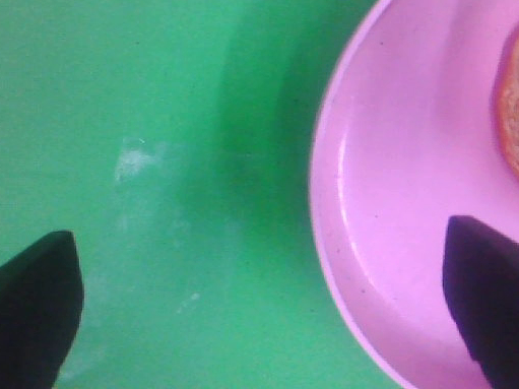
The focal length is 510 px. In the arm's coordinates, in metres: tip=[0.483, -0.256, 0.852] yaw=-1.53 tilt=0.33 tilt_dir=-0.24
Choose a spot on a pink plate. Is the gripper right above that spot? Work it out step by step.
Pink plate: at (405, 166)
Where the gripper would land: (228, 193)
Error right in the picture ≈ 0.076 m
Error up in the picture ≈ 0.011 m
Picture right, in the arm's axes = (cos(yaw), sin(yaw)) = (cos(-1.53), sin(-1.53)) = (0.041, -0.999)
Picture up, in the arm's axes = (-sin(yaw), cos(yaw)) = (0.999, 0.041)
Move = error right · picture right + error up · picture up = 0.076 · (0.041, -0.999) + 0.011 · (0.999, 0.041) = (0.014, -0.075) m
Goal = tip + move = (0.483, -0.256) + (0.014, -0.075) = (0.497, -0.331) m
Length of the move = √(0.014² + (-0.075)²) = 0.076 m
Lined up (within 0.02 m)? 0.076 ≥ 0.02, so no
